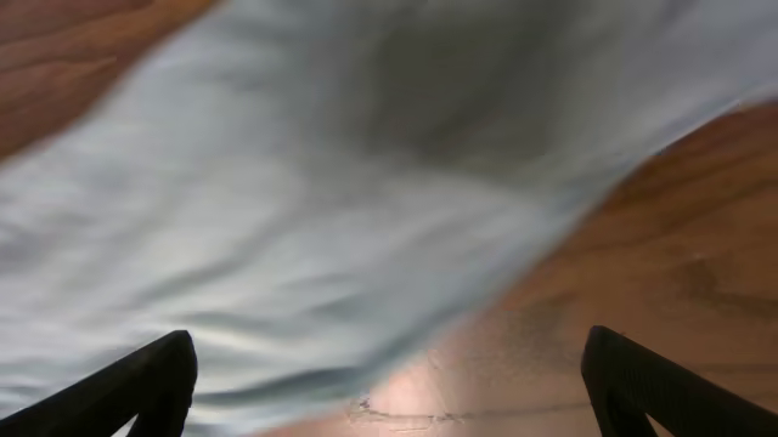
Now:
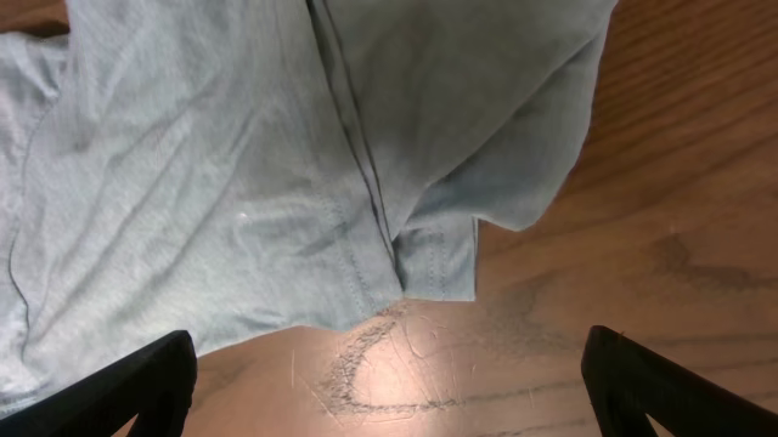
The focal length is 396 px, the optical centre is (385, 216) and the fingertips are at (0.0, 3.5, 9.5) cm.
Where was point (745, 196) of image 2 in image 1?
[773, 225]
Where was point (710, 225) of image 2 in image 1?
[738, 253]
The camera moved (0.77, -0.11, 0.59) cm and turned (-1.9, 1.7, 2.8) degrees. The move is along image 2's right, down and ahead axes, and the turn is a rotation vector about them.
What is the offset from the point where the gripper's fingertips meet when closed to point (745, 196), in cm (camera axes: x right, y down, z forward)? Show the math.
In image 1: (773, 225)
Lens distortion: small
With the camera's turn undone = (773, 225) rotated by (1.9, -1.7, -2.8) degrees = (750, 194)
Shift in x = 750 - 745 = 5 px, too small to triangulate
Depth ~ 16.9 cm
Right of the camera ~ 15.6 cm
Down from the camera ~ -0.9 cm
From the fingertips = (right, down, depth) - fingertips = (15.6, -0.9, 16.9) - (0.0, 3.5, 9.5) = (15.6, -4.4, 7.4) cm
Between the fingers? no
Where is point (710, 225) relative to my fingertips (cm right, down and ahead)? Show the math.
In image 1: (738, 253)
Lens distortion: small
With the camera's turn undone = (738, 253) rotated by (1.9, -1.7, -2.8) degrees = (718, 223)
Shift in x = 718 - 710 = 8 px, too small to triangulate
Depth ~ 17.3 cm
Right of the camera ~ 14.4 cm
Down from the camera ~ 0.4 cm
From the fingertips = (right, down, depth) - fingertips = (14.4, 0.4, 17.3) - (0.0, 3.5, 9.5) = (14.4, -3.1, 7.8) cm
Between the fingers? no
